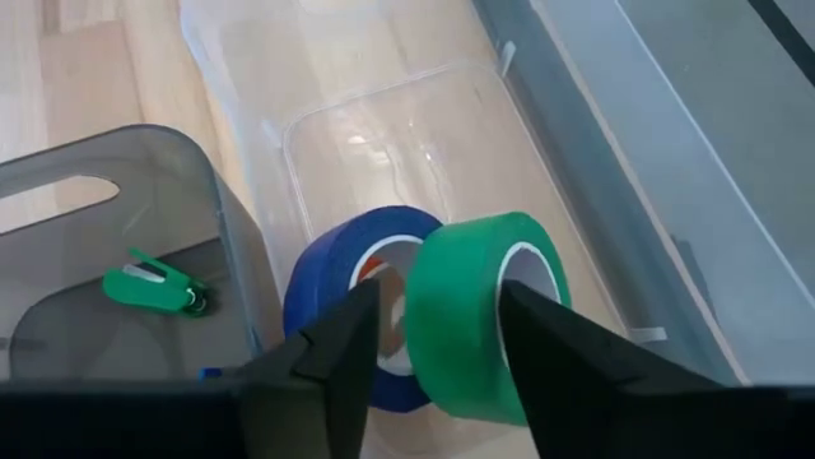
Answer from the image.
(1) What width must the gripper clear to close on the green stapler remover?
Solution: 1.9 centimetres
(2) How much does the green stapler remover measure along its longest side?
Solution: 4.0 centimetres
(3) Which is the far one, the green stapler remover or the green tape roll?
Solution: The green stapler remover
